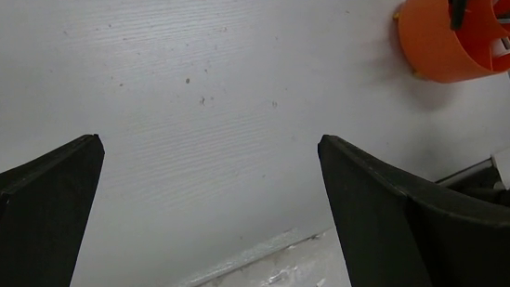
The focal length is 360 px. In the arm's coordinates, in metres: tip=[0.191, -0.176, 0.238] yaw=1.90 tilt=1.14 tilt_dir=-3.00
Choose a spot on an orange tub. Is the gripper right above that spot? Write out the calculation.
Orange tub: at (443, 55)
Where the gripper would land: (131, 165)
Offset right in the picture ≈ 0.368 m
Offset up in the picture ≈ 0.137 m
Picture right, in the arm's axes = (cos(yaw), sin(yaw)) = (cos(1.90), sin(1.90)) = (-0.323, 0.946)
Picture up, in the arm's axes = (-sin(yaw), cos(yaw)) = (-0.946, -0.323)
Move = offset right × picture right + offset up × picture up = 0.368 × (-0.323, 0.946) + 0.137 × (-0.946, -0.323) = (-0.248, 0.304) m
Target = tip + move = (0.191, -0.176) + (-0.248, 0.304) = (-0.057, 0.128) m
Length of the move = √((-0.248)² + 0.304²) = 0.392 m
Lined up (within 0.02 m)? 0.392 ≥ 0.02, so no
